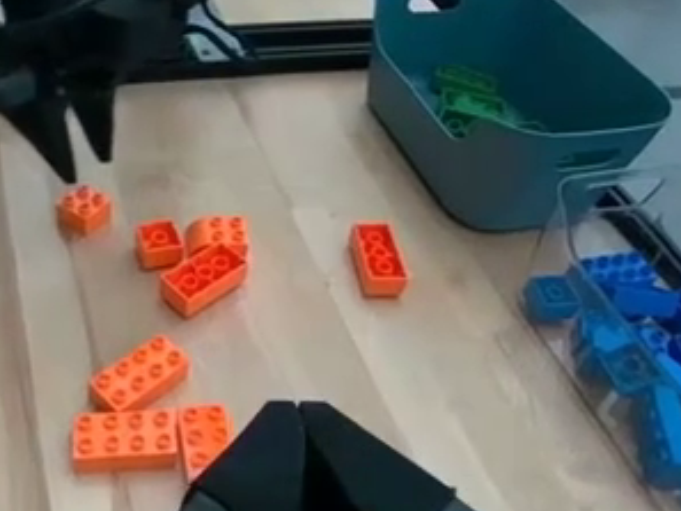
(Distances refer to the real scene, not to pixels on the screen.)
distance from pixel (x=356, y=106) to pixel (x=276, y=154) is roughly 13 centimetres
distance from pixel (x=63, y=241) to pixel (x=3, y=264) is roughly 5 centimetres
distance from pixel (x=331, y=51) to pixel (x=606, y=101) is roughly 29 centimetres
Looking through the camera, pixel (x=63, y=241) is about 57 centimetres away.
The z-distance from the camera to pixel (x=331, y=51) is 84 centimetres.
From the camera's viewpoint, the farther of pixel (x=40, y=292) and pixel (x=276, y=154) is pixel (x=276, y=154).
